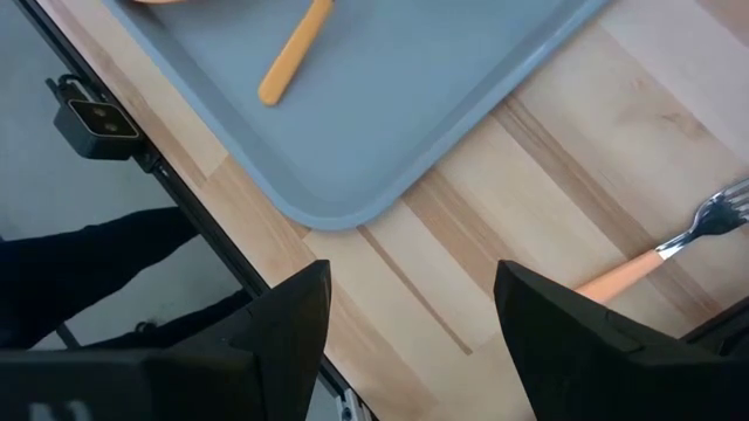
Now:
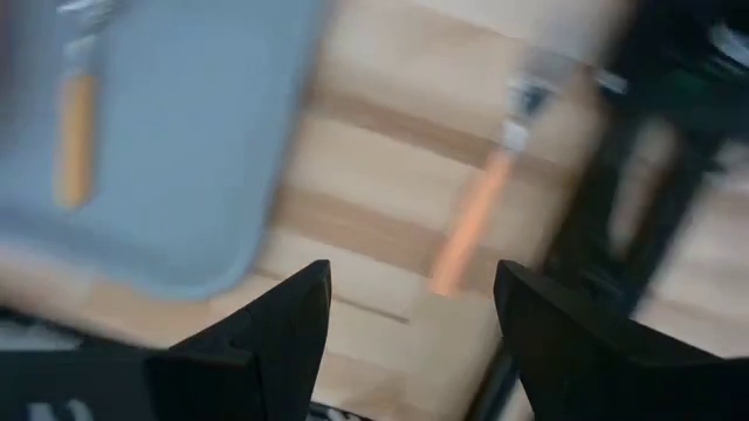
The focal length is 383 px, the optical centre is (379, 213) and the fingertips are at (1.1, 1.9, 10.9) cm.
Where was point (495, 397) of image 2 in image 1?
out of view
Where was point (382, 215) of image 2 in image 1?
[506, 247]
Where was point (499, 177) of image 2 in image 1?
[639, 269]
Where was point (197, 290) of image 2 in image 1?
[308, 218]
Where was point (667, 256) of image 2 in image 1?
out of view
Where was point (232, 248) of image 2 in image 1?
[358, 200]
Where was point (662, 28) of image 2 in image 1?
out of view
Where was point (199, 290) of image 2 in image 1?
[310, 219]
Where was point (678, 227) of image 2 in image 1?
out of view
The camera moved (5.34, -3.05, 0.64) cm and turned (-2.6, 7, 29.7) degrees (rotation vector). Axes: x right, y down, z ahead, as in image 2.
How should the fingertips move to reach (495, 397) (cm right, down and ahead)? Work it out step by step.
Match in image 1: out of view, so can't triangulate
Depth by eye ≈ 30.1 cm
Right of the camera ≈ 9.2 cm
Down from the camera ≈ 14.6 cm
Offset = (right, down, depth) - fingertips = (9.2, 14.6, 30.1) - (1.1, 1.9, 10.9) = (8.1, 12.7, 19.2) cm
Would closing now pinch that exact spot? no
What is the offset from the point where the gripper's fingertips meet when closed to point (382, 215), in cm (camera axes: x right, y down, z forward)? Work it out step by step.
Match in image 1: (506, 247)
Lens distortion: small
Without the rotation = (506, 247) rotated by (2.6, -7, -29.7) degrees = (454, 176)
Disparity in x = 454 - 382 = 72 px
Pixels from centre = 454 - 379 = 75 px
Depth = (focal length · move right - pixels from centre · move ahead) / disparity = (383 · 5.34 - 75 · 0.64) / 72 = (2045.22 - 48) / 72 = 1997.22 / 72 = 27.7 cm
Right of the camera = (x - centre x) · depth / focal length = (382 - 379) · 27.7 / 383 = 0.2 cm
Down from the camera = (y - centre y) · depth / focal length = (215 - 213) · 27.7 / 383 = 0.1 cm
Offset = (right, down, depth) - fingertips = (0.2, 0.1, 27.7) - (1.1, 1.9, 10.9) = (-0.9, -1.8, 16.8) cm
Would closing now pinch that exact spot? no
